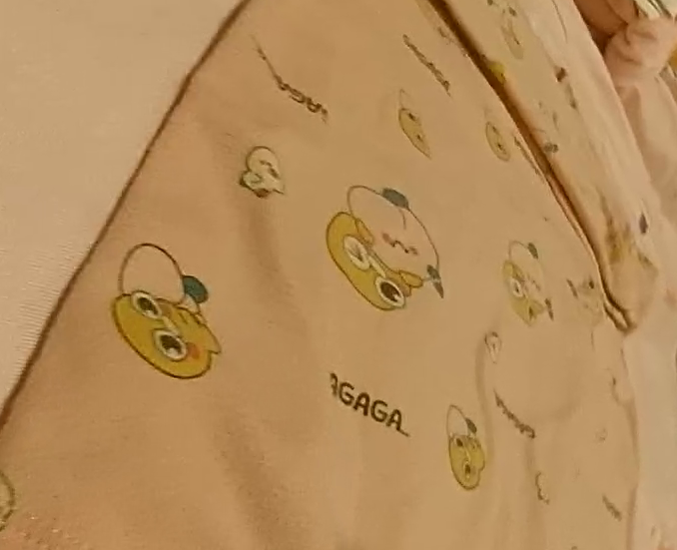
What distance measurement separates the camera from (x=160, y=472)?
0.101 m

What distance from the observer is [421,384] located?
173mm

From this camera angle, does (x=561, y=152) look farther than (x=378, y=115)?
Yes

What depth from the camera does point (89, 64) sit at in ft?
0.382

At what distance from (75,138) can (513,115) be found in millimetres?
271

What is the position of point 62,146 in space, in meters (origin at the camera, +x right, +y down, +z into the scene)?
(-0.051, -0.027, 0.107)

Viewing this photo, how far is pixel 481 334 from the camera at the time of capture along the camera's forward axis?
215 mm

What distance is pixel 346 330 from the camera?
15.4cm

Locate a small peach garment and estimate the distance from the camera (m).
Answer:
[338, 355], 0.148 m

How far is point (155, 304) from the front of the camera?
0.112 metres

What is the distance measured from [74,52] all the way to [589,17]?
634mm

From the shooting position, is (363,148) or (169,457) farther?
(363,148)

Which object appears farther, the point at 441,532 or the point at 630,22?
the point at 630,22

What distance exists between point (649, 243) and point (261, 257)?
2.093 ft

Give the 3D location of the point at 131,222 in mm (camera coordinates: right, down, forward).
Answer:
(-39, -11, 114)

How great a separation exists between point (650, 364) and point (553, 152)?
10.35 inches

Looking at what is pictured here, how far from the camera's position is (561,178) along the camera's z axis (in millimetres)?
357

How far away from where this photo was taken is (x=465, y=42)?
0.983 ft
